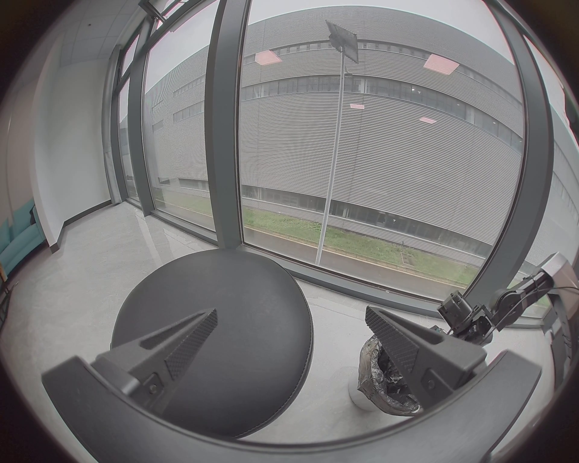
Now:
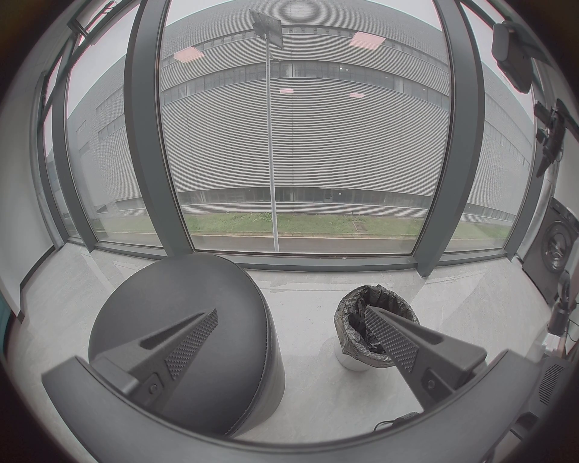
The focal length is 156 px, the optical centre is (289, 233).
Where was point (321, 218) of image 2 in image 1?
[369, 241]
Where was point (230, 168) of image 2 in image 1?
[290, 172]
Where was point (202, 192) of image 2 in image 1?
[260, 189]
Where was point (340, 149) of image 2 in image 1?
[403, 175]
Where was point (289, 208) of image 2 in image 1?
[340, 223]
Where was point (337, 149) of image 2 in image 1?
[400, 174]
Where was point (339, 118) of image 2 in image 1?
[407, 142]
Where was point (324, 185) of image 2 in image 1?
[380, 208]
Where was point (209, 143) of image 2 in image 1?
[275, 145]
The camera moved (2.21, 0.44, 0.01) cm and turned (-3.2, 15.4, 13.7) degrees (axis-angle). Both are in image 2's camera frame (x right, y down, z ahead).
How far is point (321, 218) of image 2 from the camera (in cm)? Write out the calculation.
Match in image 1: (369, 241)
Lens distortion: small
With the camera's turn undone = (369, 241) rotated by (3.2, -15.4, -13.7) degrees = (321, 219)
Disparity in y = 219 - 218 = 1 px, too small to triangulate
Estimated depth ≈ 77.2 cm
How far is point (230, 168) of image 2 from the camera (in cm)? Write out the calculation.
Match in image 1: (290, 172)
Lens distortion: too large to triangulate
Estimated depth ≈ 66.0 cm
